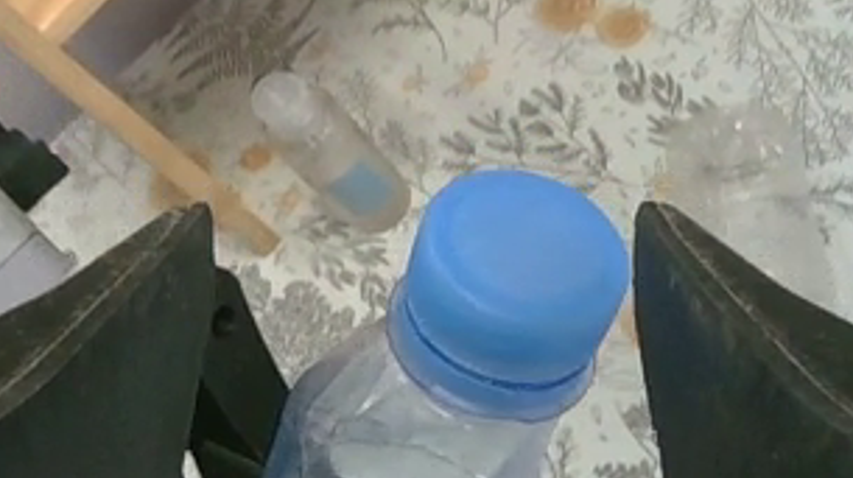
> Give me the width of the blue cap, please. (in centimeters) Tell me briefly.
About 2.9 cm across.
> Report the depth value at the blue cap. (in centimeters) Tell me briefly.
The blue cap sits about 15.2 cm away.
